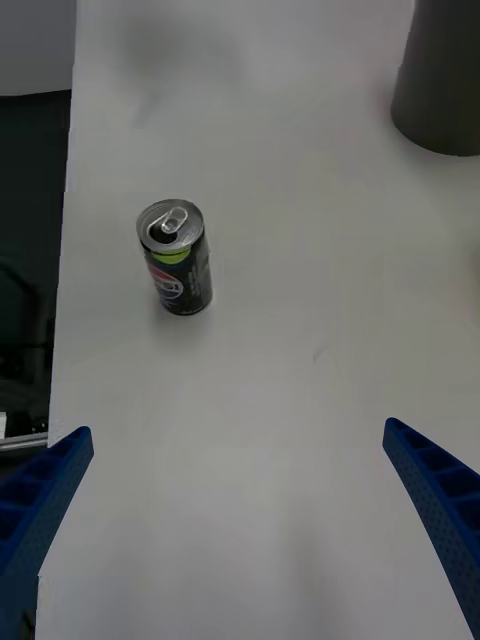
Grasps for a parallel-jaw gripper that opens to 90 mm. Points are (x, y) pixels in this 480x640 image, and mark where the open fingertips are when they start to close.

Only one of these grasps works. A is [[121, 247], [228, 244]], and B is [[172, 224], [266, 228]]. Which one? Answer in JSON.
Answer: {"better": "A", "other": "finger_hits_object"}

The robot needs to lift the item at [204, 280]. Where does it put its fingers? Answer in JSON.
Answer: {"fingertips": [[130, 257], [219, 241]]}

